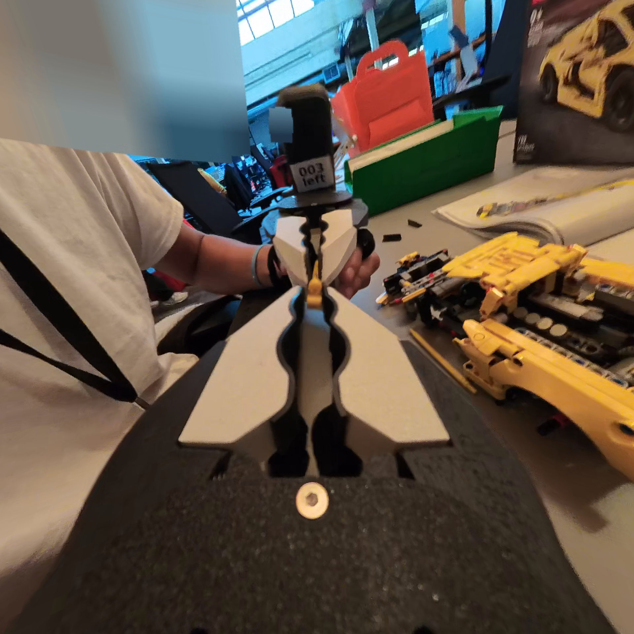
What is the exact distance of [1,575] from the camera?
0.148 metres

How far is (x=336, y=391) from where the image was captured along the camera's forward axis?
0.251 ft

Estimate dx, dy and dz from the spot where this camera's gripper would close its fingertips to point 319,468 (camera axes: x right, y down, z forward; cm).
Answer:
(0.3, 12.2, 3.6)

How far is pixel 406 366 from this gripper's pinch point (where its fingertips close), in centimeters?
8.0

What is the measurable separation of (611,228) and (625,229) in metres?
0.015

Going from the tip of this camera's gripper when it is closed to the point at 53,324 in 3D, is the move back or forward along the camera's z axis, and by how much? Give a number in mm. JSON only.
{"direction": "forward", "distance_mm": 63}

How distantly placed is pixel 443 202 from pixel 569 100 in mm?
204

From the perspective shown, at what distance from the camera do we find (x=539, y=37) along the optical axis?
1.323 ft

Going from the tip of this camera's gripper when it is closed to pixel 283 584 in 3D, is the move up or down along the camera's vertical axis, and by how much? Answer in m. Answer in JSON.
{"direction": "down", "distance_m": 0.056}

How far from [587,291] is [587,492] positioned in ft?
0.422

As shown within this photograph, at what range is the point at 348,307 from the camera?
4.51 inches

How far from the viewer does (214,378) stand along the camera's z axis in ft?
0.263

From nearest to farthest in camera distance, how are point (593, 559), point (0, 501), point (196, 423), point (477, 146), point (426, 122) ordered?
point (196, 423) → point (593, 559) → point (0, 501) → point (477, 146) → point (426, 122)

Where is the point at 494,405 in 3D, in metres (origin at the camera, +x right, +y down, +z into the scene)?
(0.120, 0.060, 0.180)

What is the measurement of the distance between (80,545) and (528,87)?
700mm

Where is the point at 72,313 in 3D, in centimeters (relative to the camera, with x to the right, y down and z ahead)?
(-20.7, -0.3, 22.5)

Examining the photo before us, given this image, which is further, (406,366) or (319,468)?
(319,468)

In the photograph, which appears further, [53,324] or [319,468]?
[53,324]

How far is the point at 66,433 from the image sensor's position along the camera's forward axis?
20.4cm

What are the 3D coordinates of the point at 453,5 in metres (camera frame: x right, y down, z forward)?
(1.893, -4.330, 3.697)

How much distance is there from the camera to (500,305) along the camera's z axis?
0.185 metres

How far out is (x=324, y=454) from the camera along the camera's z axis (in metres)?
0.195

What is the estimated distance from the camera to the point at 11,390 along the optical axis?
0.185 metres

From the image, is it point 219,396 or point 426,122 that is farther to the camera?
point 426,122

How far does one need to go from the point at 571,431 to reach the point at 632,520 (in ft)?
0.140

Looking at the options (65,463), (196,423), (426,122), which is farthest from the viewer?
(426,122)

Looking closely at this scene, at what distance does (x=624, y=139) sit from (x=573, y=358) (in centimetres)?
43.2
